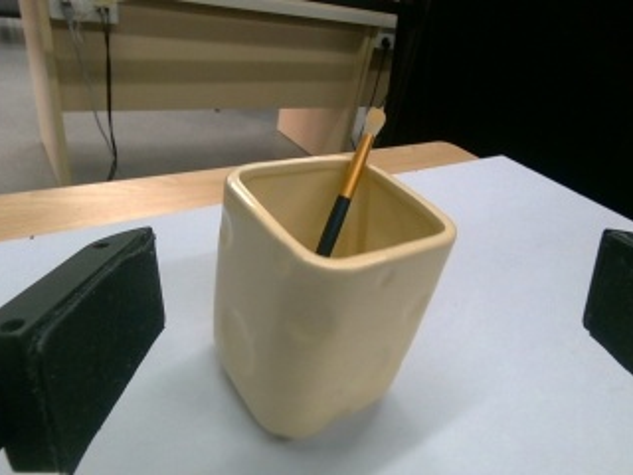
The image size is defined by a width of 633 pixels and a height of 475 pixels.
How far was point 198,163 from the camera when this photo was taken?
1984mm

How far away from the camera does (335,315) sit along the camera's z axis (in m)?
0.158

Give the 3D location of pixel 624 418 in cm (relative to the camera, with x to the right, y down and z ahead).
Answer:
(19.1, 11.2, 25.8)

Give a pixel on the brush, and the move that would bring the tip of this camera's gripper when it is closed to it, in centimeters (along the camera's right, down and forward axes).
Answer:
(349, 183), offset (0.4, -3.0, 10.7)

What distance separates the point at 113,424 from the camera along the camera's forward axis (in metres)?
0.203

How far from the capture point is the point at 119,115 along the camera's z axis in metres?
2.281

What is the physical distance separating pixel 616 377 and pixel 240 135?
2.222 m

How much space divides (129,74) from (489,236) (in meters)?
1.358

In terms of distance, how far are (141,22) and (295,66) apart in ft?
1.945

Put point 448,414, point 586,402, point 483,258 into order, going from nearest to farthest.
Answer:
point 448,414 → point 586,402 → point 483,258

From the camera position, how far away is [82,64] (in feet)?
4.292

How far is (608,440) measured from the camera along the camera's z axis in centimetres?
24.3

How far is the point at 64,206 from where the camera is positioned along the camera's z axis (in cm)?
36.8

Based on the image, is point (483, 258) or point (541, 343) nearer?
point (541, 343)

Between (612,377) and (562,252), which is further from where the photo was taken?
(562,252)

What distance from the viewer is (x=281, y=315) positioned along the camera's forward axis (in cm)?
16.5

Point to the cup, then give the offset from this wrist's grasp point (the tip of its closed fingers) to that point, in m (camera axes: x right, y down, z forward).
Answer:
(325,297), offset (-0.010, 0.020, 0.042)

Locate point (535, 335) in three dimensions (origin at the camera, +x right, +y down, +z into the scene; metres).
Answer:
(0.160, 0.072, 0.309)

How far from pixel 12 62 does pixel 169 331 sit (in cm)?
324.9
